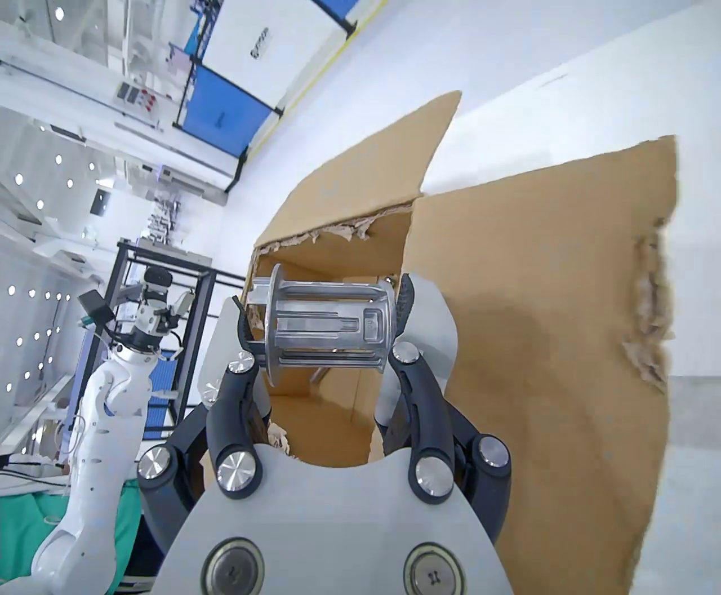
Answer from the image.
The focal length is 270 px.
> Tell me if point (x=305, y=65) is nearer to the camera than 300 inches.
Yes.
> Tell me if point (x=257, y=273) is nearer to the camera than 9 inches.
No.
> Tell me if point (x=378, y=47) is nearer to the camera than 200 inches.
Yes.
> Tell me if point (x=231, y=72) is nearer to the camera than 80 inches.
No.
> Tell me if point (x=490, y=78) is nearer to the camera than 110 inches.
Yes.
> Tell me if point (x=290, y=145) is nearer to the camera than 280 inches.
Yes.
